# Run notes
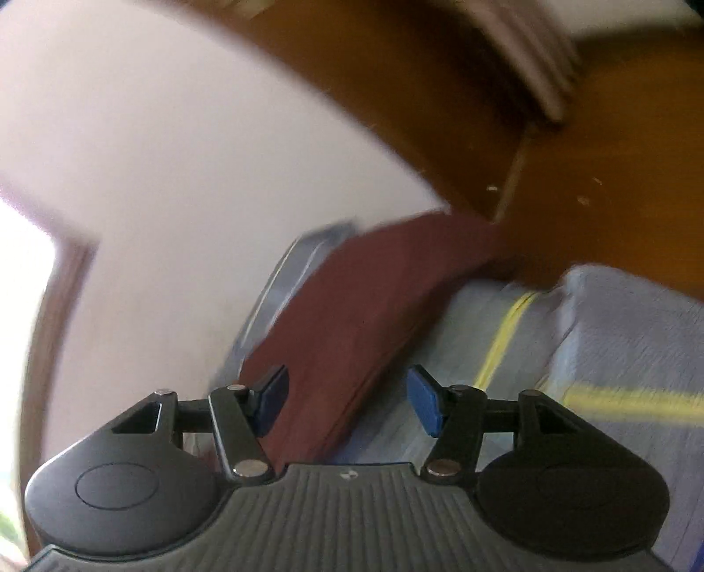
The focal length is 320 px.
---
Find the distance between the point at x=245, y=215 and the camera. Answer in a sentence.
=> The range from the camera to the point at x=245, y=215 is 22.4 inches.
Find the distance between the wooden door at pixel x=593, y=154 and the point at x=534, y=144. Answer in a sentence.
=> distance from the wooden door at pixel x=593, y=154 to the point at x=534, y=144 is roughly 9.1 inches
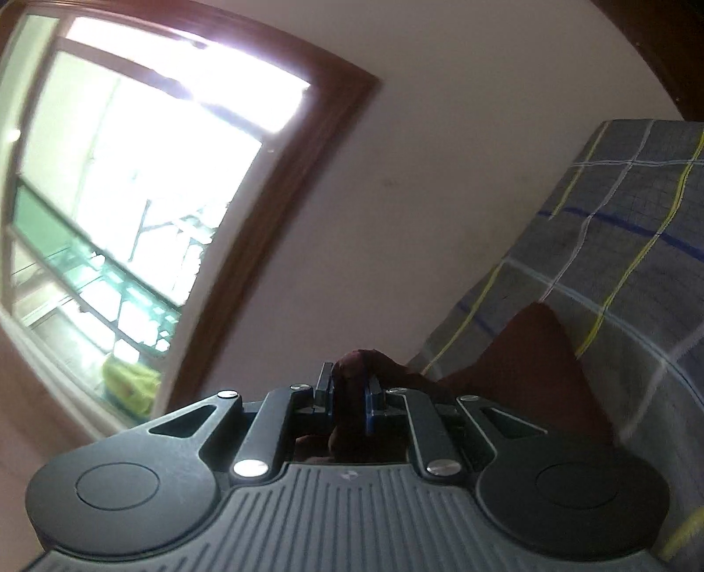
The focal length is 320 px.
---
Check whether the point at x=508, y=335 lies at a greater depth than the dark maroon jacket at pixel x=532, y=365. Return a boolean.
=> true
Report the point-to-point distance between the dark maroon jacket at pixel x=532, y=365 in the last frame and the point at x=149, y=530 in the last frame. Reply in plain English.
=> Straight-line distance, the dark maroon jacket at pixel x=532, y=365 in the last frame to the point at x=149, y=530 in the last frame: 12.2 inches.
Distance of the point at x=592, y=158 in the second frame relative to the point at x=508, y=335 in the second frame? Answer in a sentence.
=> The distance of the point at x=508, y=335 in the second frame from the point at x=592, y=158 in the second frame is about 12.4 inches.
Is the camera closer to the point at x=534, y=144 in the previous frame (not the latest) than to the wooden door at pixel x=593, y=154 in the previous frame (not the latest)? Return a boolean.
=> false
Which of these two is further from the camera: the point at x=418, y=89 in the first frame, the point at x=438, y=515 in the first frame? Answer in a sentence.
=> Between the point at x=418, y=89 in the first frame and the point at x=438, y=515 in the first frame, the one lying at greater depth is the point at x=418, y=89 in the first frame.
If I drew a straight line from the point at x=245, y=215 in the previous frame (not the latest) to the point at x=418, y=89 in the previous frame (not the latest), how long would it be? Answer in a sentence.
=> The point at x=245, y=215 in the previous frame (not the latest) and the point at x=418, y=89 in the previous frame (not the latest) sit about 19.1 inches from each other.
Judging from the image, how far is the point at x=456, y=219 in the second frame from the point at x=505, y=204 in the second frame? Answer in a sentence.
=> The actual distance between the point at x=456, y=219 in the second frame and the point at x=505, y=204 in the second frame is close to 3.7 inches.
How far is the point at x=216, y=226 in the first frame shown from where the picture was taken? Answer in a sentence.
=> In camera coordinates, the point at x=216, y=226 in the first frame shown has a depth of 21.8 inches.
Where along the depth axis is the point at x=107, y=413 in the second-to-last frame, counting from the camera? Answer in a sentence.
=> Relative to the camera, the point at x=107, y=413 in the second-to-last frame sits at a depth of 20.5 inches.
